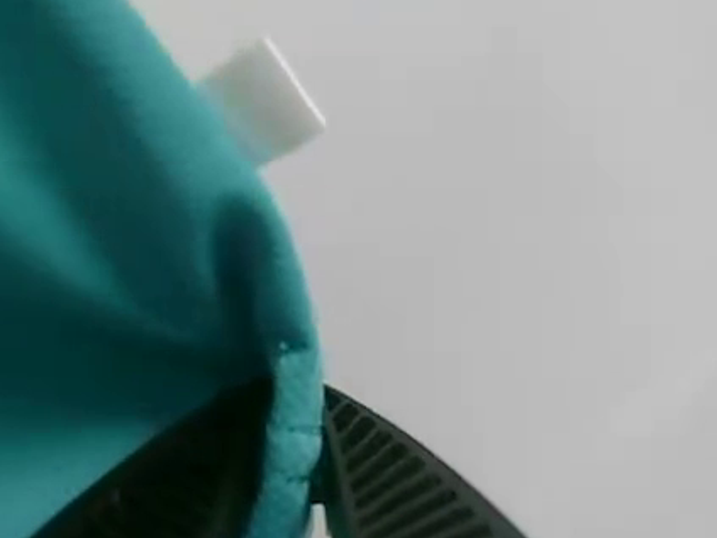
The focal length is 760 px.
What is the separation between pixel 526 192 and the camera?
29.9 centimetres

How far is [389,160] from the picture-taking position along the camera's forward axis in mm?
287

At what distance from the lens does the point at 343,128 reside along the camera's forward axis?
28.2 centimetres

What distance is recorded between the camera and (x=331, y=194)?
284 millimetres

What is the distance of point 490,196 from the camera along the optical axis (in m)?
0.296
